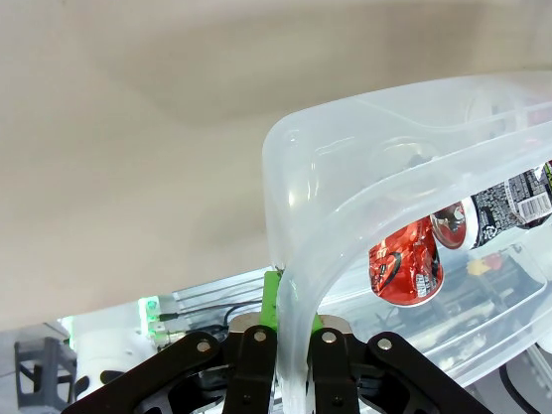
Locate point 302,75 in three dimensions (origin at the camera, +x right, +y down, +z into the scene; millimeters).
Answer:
(23, -114, 299)

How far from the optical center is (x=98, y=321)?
514 mm

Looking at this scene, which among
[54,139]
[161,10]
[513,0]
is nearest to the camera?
[161,10]

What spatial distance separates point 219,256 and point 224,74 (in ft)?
0.687

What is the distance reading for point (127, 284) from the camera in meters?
0.391

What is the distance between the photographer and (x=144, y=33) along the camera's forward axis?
0.774ft

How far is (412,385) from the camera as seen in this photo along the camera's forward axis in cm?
8.9

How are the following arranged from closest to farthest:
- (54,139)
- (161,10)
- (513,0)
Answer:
(161,10)
(54,139)
(513,0)

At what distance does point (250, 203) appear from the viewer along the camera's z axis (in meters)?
0.371

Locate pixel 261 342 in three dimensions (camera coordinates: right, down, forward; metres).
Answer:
(-0.004, 0.041, 0.105)

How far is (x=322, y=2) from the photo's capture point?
0.852 feet

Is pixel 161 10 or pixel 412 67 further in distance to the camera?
pixel 412 67

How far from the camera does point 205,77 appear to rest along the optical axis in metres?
0.274

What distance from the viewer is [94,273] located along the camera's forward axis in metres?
0.366

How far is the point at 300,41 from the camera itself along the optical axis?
277 millimetres

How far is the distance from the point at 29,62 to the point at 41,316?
325 millimetres

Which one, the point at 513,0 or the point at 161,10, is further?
the point at 513,0

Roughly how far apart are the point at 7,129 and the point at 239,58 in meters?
0.208

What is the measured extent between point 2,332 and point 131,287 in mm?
230

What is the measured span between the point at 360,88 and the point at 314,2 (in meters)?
0.097

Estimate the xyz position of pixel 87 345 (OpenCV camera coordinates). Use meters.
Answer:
(-0.295, 0.219, 0.484)

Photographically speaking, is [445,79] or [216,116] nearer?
[216,116]

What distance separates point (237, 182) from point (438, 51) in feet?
0.803
